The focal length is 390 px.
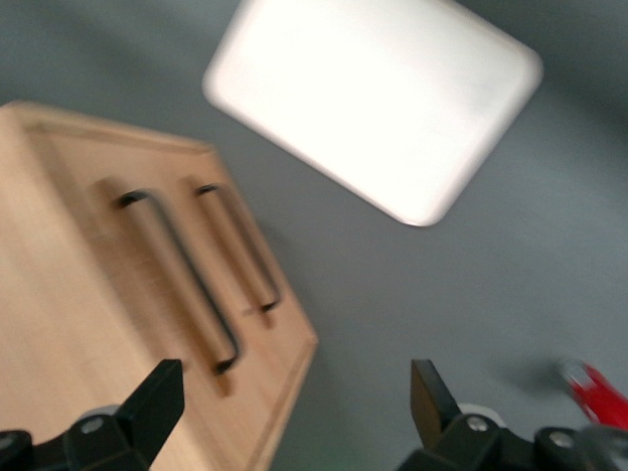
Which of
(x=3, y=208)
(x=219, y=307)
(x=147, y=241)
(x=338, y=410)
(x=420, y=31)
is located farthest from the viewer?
(x=338, y=410)

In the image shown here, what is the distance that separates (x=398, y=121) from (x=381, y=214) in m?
0.131

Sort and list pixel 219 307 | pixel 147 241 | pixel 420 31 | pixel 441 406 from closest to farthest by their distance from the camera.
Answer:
1. pixel 441 406
2. pixel 147 241
3. pixel 219 307
4. pixel 420 31

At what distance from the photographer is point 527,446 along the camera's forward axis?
9.4 cm

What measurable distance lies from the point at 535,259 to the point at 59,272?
0.543 m

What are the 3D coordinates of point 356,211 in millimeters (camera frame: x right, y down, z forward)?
(62, -34, 558)

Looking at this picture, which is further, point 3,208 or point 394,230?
point 394,230

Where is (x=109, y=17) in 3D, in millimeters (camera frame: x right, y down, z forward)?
(-307, -327, 577)

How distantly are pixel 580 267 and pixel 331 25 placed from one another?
47.0 cm

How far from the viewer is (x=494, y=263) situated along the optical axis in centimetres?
53.6

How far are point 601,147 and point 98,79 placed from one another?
2.371ft

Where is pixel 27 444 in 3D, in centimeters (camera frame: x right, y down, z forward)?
(-7.1, 5.2, 9.6)

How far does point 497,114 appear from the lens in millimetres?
507

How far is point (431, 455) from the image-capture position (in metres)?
0.080

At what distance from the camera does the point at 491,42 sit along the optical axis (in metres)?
0.495

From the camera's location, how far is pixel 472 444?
8.8 cm

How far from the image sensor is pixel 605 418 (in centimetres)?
47.1

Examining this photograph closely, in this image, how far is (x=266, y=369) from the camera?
1.305ft

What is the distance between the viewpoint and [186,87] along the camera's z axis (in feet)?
1.881

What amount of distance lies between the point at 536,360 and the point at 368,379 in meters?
0.241

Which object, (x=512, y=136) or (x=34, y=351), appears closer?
(x=34, y=351)

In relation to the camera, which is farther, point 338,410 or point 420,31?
point 338,410
